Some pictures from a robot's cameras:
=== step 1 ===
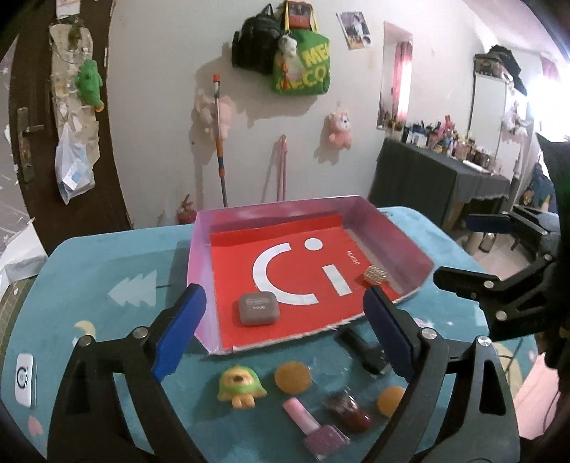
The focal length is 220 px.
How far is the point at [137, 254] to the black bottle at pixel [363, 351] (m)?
0.400 meters
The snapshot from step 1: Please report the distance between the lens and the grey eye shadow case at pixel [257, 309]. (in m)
0.251 meters
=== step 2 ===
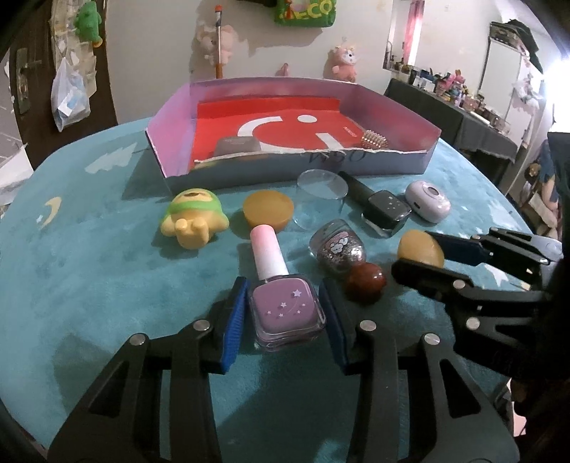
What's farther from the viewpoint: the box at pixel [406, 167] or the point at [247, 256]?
the box at pixel [406, 167]
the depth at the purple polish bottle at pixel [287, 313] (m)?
0.098 meters
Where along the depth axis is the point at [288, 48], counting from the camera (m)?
0.953 meters
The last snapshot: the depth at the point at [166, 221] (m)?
0.131 meters
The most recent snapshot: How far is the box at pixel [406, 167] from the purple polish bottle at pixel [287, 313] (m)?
0.228 meters
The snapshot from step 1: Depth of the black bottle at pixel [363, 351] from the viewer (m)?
0.210 meters
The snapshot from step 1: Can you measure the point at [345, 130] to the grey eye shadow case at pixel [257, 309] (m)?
1.263 meters
